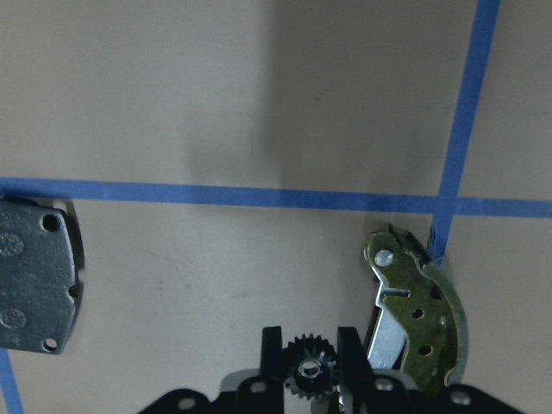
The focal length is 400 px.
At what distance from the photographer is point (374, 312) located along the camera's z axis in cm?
22.8

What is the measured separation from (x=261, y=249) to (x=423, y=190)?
88 millimetres

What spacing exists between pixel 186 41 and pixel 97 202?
89 mm

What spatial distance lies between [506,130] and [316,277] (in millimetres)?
120

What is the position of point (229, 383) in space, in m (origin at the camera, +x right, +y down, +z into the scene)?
(-0.015, 0.054, 0.123)

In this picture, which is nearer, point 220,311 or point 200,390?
point 220,311

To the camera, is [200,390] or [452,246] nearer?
[452,246]

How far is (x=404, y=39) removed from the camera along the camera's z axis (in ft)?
0.57

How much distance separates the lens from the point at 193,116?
18.4cm

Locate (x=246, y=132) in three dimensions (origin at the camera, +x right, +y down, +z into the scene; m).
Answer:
(-0.015, -0.036, 0.188)

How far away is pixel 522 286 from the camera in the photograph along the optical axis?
228 mm

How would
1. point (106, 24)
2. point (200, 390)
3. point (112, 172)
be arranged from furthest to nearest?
point (200, 390) → point (112, 172) → point (106, 24)

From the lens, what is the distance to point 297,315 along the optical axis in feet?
0.75

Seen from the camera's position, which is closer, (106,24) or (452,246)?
(106,24)

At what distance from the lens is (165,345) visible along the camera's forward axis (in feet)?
0.77

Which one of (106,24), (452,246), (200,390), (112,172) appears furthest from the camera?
(200,390)

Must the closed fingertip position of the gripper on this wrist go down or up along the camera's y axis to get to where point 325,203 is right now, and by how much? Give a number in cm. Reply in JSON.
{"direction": "up", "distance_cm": 6.0}

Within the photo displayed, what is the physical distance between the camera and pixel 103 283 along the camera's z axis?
217 mm

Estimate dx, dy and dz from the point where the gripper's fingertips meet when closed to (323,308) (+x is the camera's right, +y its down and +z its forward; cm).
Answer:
(1.4, 0.0, 6.8)

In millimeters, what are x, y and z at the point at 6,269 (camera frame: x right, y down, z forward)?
(-136, 30, 199)

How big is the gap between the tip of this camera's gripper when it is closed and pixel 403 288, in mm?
71

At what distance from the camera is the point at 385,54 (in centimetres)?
17.7

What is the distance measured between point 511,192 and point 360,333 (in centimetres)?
11.3

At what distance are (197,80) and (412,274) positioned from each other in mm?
139

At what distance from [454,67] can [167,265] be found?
171 mm

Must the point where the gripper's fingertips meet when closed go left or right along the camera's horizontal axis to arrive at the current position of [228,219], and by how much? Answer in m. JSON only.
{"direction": "left", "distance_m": 0.038}

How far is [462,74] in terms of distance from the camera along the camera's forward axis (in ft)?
0.59
